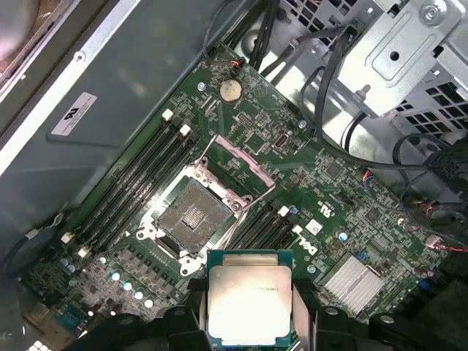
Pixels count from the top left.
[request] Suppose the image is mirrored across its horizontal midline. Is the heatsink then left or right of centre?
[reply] Right.
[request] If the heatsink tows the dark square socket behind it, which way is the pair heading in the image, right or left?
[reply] Right.
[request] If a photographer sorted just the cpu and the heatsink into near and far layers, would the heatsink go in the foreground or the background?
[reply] The background.
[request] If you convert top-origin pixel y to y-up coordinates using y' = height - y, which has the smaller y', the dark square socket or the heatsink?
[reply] The heatsink.
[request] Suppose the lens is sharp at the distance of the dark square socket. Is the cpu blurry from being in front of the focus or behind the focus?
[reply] In front of the focus.
